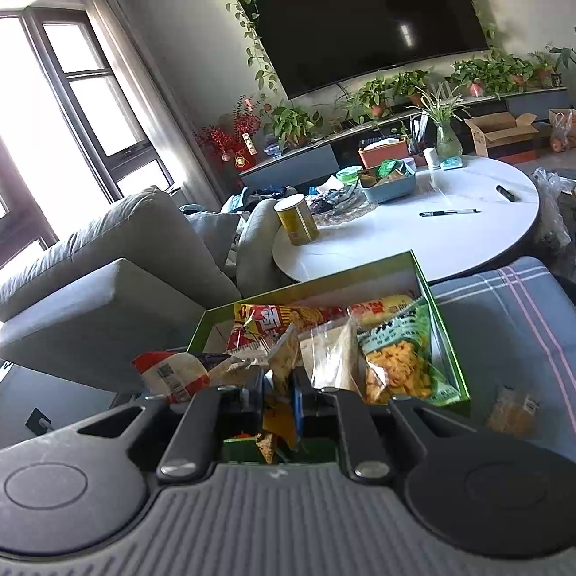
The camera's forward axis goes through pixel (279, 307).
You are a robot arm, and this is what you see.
What would the coordinates of the yellow canister be in the camera's reference frame (x right, y down, z forward), in cm? -> (4.2, -19.4, 75.7)
